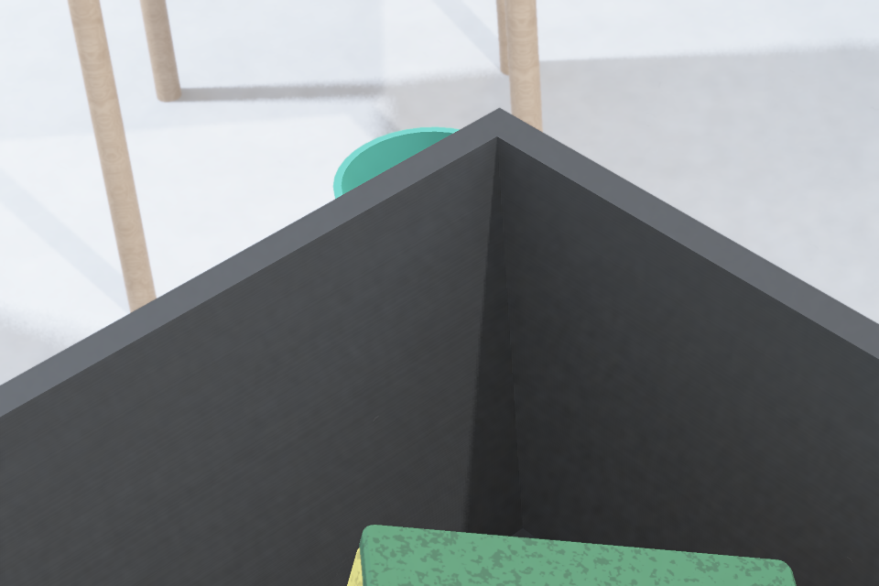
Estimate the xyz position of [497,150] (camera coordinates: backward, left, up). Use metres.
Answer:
(-0.680, -0.018, 0.044)

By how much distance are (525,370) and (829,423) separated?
140 millimetres

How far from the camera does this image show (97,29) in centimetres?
194.6

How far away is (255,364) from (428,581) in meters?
0.140

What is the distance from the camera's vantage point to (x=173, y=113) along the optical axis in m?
2.425

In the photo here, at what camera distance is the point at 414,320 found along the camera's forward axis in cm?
68.9

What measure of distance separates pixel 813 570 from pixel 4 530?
23.4 centimetres

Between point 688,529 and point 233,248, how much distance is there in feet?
5.122

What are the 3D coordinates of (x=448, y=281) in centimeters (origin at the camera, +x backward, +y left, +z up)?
(-69.2, -0.3, 0.4)

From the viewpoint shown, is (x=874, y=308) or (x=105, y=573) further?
(x=874, y=308)

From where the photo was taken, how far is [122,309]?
7.098ft

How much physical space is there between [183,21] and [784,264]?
32.00 inches

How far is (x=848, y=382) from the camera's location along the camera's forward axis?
599mm

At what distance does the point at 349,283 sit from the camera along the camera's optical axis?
2.170ft

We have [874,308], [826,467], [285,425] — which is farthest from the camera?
[874,308]

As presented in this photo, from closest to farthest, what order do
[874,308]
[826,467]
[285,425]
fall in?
[826,467], [285,425], [874,308]

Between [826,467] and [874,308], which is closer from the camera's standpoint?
[826,467]

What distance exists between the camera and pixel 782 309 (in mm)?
607

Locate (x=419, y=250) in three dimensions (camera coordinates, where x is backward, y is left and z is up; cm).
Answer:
(-67.6, 0.6, 1.3)

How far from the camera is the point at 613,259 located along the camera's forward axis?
2.163 feet

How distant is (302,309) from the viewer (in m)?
0.653
